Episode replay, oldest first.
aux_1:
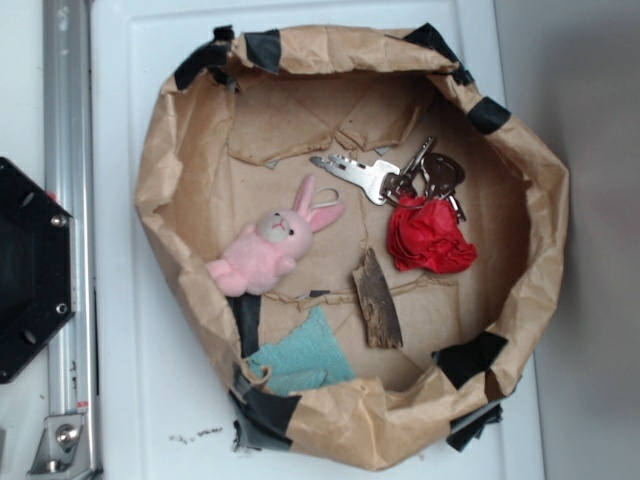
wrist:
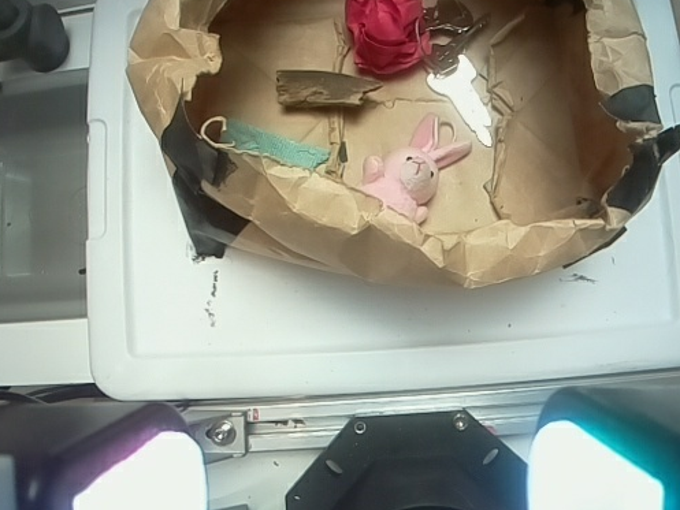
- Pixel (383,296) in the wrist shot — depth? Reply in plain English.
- The image puts pixel (383,296) in the wrist shot at a depth of 0.29 meters.
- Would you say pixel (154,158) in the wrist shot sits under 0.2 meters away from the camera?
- Nope
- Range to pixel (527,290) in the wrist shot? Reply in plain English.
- In camera coordinates, pixel (527,290) in the wrist shot has a depth of 0.29 meters.
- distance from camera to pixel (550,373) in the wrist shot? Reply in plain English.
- The distance from the camera to pixel (550,373) in the wrist shot comes out to 0.28 meters.
